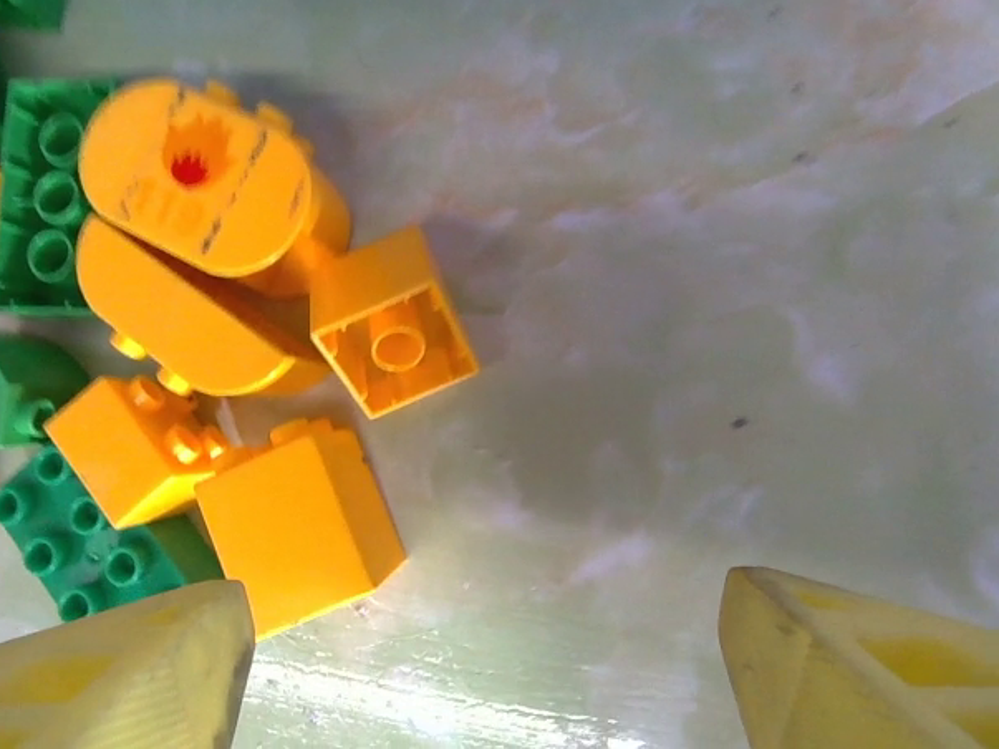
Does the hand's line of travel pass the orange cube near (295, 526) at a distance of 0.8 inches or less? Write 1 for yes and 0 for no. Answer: 0
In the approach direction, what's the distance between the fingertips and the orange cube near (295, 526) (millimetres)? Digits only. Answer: 46
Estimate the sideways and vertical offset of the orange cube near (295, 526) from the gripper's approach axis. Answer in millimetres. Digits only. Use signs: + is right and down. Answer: (-42, 24)
